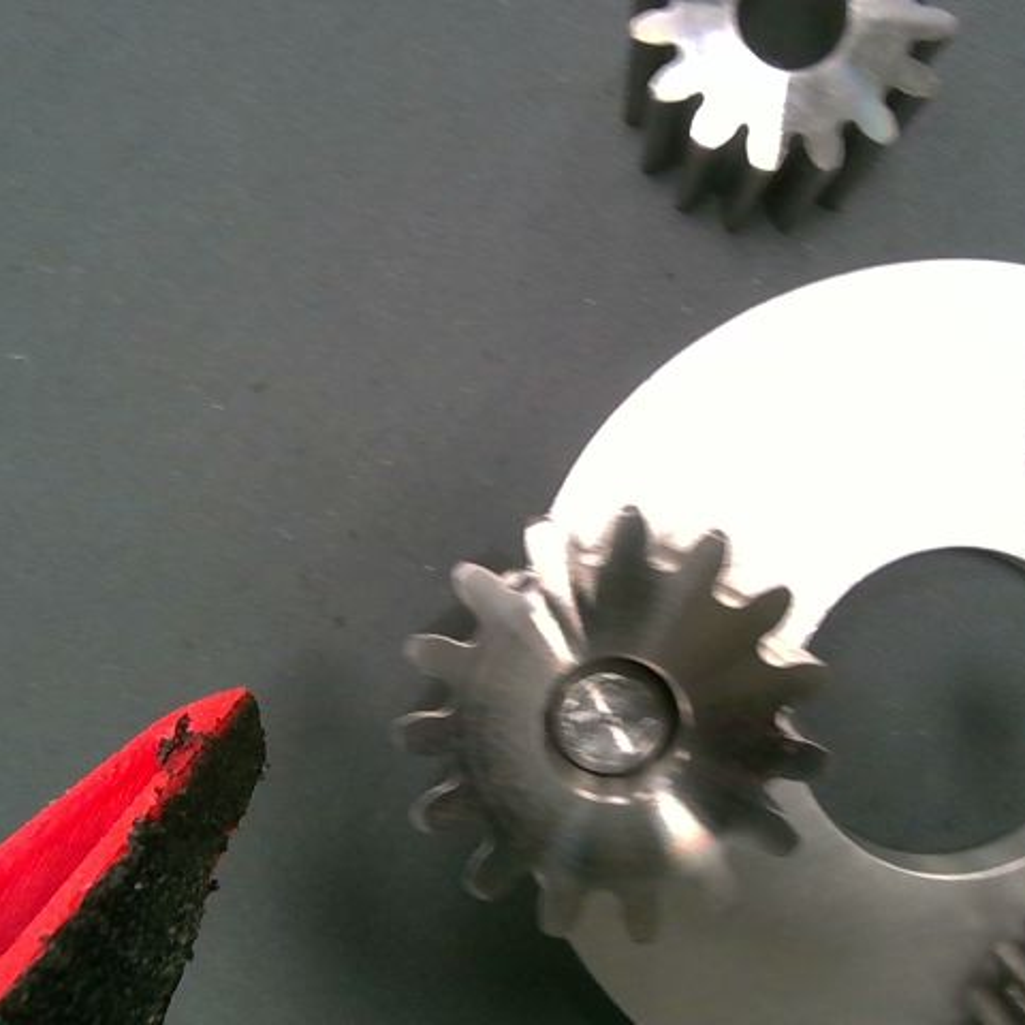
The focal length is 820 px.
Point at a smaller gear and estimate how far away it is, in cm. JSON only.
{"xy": [613, 731], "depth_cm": 9.9}
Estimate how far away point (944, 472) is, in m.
0.127
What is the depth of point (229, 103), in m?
0.131
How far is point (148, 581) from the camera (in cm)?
13.1
